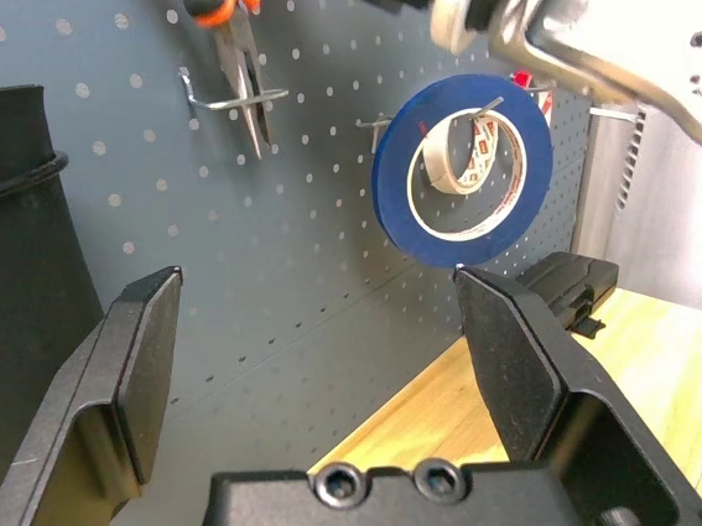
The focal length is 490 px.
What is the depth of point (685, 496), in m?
0.064
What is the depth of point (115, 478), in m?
0.087
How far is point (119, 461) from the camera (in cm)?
8.6
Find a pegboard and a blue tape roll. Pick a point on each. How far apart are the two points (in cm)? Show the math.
Pegboard: pixel (254, 243), depth: about 28.1 cm
Blue tape roll: pixel (461, 92), depth: about 29.6 cm
Offset across the image: about 15.6 cm
Depth offset = 29.6 - 28.1 = 1.5 cm
Total distance = sqrt(offset across the image^2 + depth offset^2) = sqrt(15.6^2 + 1.5^2) = 15.7 cm
